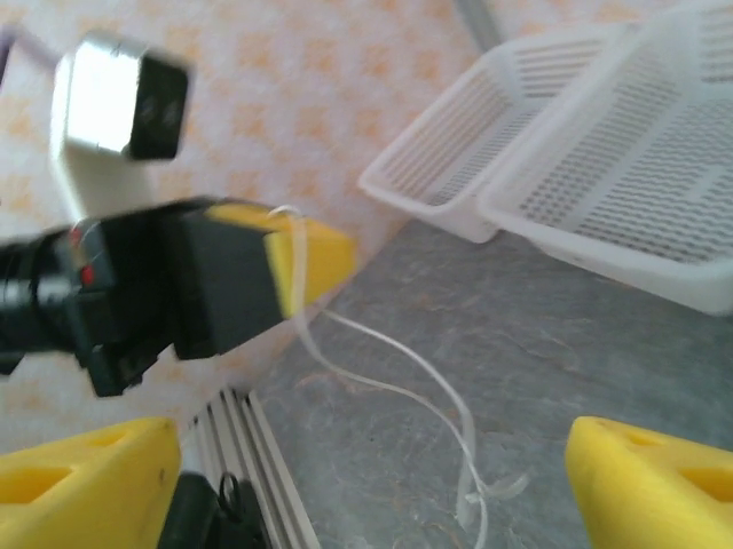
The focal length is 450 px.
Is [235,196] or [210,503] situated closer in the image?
[210,503]

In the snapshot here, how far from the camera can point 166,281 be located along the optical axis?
18.1cm

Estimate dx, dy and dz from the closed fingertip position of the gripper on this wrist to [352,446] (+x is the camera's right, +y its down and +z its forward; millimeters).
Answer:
(-22, 162, 406)

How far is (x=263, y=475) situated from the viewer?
0.555 meters

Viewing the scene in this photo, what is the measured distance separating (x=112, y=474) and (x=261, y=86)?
0.647 meters

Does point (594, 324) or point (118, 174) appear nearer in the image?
point (118, 174)

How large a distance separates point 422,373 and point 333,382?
0.138 meters

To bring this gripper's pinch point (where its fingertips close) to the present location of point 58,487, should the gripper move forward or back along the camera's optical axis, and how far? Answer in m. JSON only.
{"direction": "back", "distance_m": 0.028}

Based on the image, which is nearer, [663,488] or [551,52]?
[663,488]

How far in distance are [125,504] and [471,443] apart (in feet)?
1.271

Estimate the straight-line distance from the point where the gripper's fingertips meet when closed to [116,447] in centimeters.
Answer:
4.8

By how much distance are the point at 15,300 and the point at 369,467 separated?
374mm

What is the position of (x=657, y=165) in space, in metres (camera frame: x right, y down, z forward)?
(0.318, -0.117, 0.492)

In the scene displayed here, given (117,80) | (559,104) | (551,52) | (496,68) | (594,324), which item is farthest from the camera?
(496,68)

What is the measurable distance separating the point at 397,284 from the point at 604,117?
1.086 ft

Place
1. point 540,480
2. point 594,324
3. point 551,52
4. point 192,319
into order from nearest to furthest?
point 192,319 → point 540,480 → point 594,324 → point 551,52

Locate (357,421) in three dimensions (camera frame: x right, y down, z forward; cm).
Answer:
(-1.5, 17.5, 51.9)

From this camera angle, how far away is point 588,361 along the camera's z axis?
1.312ft

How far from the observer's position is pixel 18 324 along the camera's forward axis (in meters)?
0.187

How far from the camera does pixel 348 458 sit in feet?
1.614

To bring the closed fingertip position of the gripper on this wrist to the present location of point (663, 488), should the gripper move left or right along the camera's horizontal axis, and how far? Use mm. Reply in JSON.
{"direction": "right", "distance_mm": 42}

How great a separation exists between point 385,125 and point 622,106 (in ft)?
1.153

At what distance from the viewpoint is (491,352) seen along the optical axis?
470 mm

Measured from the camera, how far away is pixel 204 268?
0.174m

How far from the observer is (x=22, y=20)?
19.84 inches

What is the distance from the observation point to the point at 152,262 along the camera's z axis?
0.571ft

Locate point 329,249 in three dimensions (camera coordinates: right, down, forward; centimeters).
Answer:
(-1.7, -0.8, 18.2)
